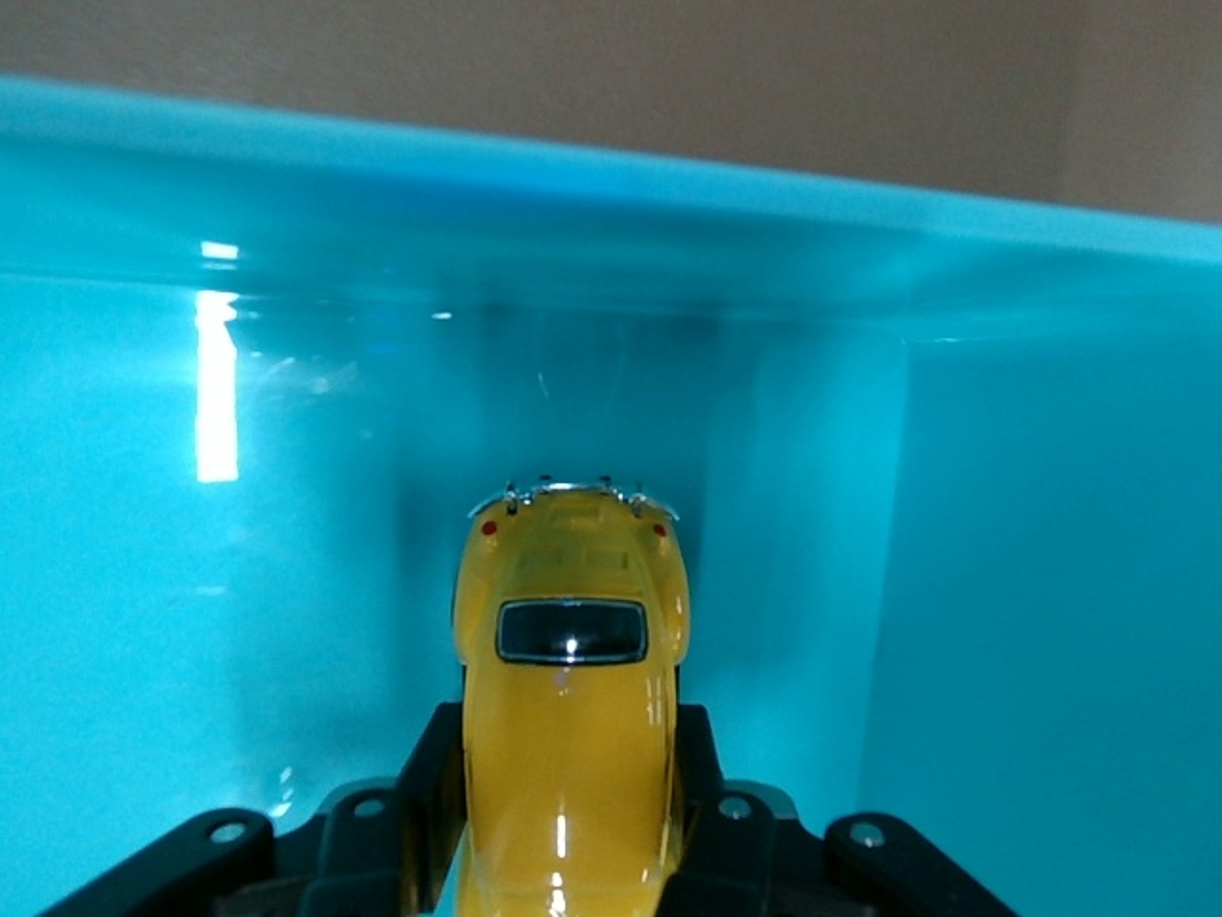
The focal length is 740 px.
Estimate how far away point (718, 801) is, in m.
0.117
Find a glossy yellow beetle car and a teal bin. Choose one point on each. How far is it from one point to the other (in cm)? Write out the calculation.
Glossy yellow beetle car: pixel (569, 597), depth ~ 12.8 cm
Teal bin: pixel (923, 419), depth ~ 19.2 cm
Gap across the image ~ 9.4 cm
Depth gap = 19.2 - 12.8 = 6.4 cm
Distance = sqrt(gap across the image**2 + depth gap**2) = sqrt(9.4**2 + 6.4**2) = 11.4 cm
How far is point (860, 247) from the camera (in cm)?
10.0
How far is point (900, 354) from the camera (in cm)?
19.3
